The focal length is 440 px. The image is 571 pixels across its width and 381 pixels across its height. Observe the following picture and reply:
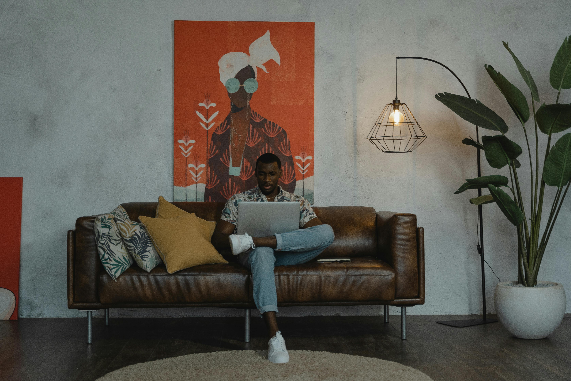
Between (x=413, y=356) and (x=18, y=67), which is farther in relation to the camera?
(x=18, y=67)

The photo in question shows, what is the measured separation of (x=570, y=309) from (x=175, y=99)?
331cm

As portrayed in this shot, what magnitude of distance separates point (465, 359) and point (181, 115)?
2.40 metres

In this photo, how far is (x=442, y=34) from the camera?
331 centimetres

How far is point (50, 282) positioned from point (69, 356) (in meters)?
1.11

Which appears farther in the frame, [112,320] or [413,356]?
[112,320]

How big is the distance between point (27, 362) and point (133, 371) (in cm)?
62

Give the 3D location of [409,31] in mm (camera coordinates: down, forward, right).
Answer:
(-1202, 3303, 934)

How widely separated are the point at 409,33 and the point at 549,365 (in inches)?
93.5

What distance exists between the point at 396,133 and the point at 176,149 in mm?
1651

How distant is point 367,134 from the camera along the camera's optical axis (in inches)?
130

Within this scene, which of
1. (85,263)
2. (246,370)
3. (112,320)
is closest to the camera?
(246,370)

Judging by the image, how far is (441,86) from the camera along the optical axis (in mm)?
3318

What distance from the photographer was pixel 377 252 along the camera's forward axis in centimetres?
292

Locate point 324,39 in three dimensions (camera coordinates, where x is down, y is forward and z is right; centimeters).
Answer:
(-113, 328, 29)

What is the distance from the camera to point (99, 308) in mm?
2432

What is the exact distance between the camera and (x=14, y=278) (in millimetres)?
3107

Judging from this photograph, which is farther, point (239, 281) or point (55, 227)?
point (55, 227)

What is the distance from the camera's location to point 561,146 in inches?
101

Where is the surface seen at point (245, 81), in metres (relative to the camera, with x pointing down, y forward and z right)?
(-0.81, 3.25, -0.29)

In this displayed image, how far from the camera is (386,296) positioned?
8.13 feet

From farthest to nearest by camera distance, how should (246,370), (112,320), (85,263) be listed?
(112,320)
(85,263)
(246,370)

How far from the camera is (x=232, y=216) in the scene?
9.19 ft
